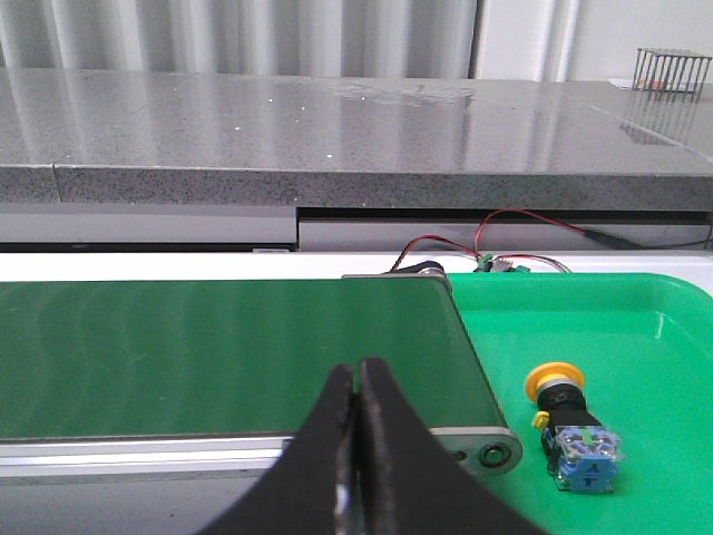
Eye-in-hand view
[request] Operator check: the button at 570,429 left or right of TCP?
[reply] The answer is right.
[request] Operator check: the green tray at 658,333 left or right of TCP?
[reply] The answer is right.
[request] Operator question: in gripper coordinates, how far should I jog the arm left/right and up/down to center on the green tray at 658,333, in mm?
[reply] Move 250 mm to the right and 153 mm down.
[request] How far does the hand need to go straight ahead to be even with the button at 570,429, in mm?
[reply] It's 167 mm.
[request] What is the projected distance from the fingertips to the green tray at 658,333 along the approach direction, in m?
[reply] 0.313 m in the pointing direction.
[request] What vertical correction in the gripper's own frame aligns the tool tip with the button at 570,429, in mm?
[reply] The up/down offset of the button at 570,429 from the tool axis, in the gripper's own frame, is 136 mm down.
